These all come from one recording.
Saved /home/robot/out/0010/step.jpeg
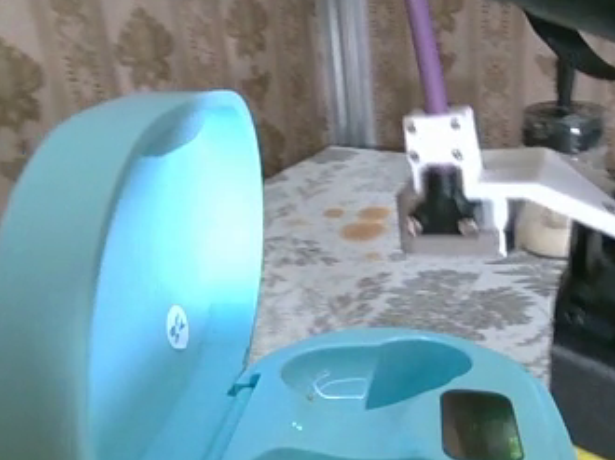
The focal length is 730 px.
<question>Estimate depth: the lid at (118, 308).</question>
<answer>73 mm.</answer>
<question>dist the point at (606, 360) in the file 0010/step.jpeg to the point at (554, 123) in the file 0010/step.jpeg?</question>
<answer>328 mm.</answer>
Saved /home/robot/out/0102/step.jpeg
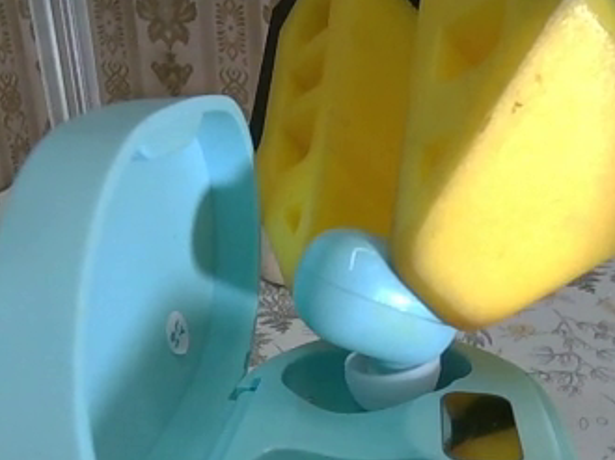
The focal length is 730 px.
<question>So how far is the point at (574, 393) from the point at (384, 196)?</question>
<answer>352 mm.</answer>
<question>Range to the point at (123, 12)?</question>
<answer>791 mm.</answer>
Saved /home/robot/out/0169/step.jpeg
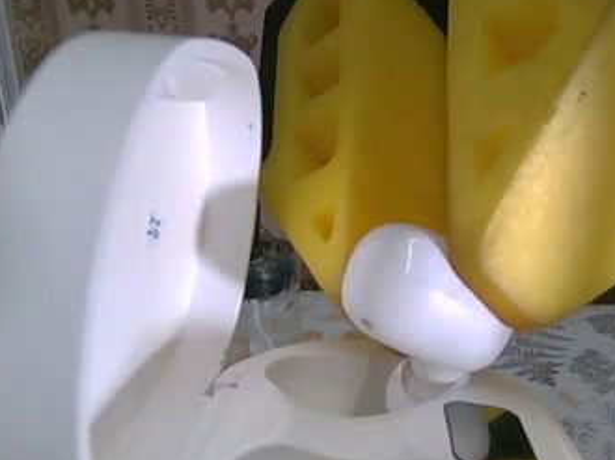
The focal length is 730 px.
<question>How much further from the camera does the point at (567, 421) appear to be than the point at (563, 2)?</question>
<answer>413 mm.</answer>
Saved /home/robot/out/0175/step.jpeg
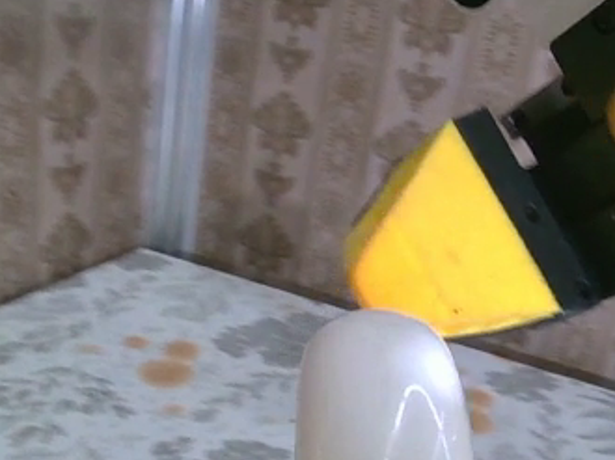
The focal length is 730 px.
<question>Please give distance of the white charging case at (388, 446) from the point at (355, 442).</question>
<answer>3 mm.</answer>
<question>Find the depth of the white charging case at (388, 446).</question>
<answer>72 mm.</answer>
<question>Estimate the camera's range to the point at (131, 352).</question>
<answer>598 mm.</answer>
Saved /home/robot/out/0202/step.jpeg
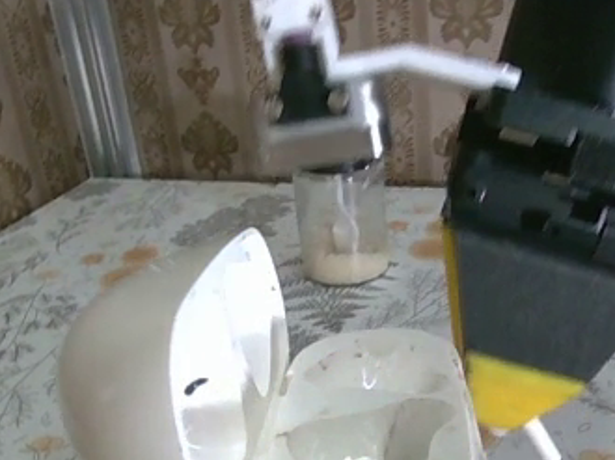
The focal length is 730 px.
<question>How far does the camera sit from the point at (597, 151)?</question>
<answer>169 mm.</answer>
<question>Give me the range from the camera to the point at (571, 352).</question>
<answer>193 mm.</answer>
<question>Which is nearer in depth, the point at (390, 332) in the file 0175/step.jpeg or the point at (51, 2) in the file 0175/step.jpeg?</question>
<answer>The point at (390, 332) in the file 0175/step.jpeg.</answer>
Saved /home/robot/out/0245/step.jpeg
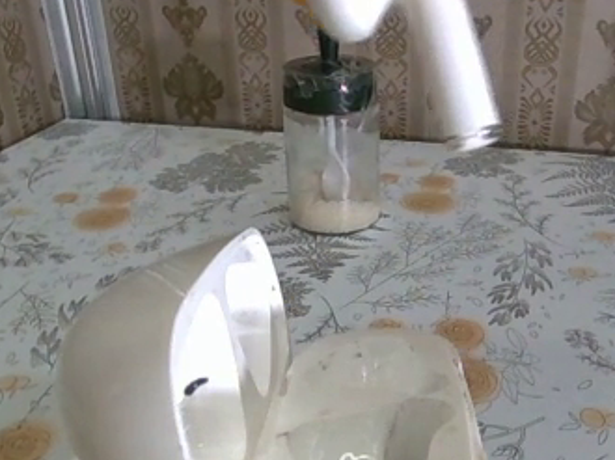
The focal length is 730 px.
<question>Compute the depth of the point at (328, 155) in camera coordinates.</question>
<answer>479 mm.</answer>
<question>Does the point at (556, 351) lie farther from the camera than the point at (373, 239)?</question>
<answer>Nope.</answer>
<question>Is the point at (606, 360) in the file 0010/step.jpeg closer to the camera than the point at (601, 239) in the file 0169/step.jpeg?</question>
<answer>Nope.</answer>
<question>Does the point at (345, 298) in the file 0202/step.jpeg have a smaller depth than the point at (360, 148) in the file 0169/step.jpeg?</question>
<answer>Nope.</answer>
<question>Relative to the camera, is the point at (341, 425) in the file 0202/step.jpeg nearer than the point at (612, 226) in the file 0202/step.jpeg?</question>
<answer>Yep.</answer>
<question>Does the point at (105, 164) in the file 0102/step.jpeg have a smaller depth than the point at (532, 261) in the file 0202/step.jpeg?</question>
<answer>Yep.</answer>
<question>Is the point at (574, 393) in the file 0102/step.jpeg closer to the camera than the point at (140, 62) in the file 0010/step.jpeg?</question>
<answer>Yep.</answer>
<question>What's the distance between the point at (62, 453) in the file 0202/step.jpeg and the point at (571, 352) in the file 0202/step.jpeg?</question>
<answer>288 mm.</answer>
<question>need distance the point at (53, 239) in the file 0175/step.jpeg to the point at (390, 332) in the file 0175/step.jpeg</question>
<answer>675 mm.</answer>
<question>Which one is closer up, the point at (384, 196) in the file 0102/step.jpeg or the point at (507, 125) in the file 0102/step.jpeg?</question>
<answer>The point at (507, 125) in the file 0102/step.jpeg.</answer>
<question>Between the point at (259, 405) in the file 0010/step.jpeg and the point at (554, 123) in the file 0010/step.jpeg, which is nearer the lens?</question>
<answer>The point at (259, 405) in the file 0010/step.jpeg.</answer>
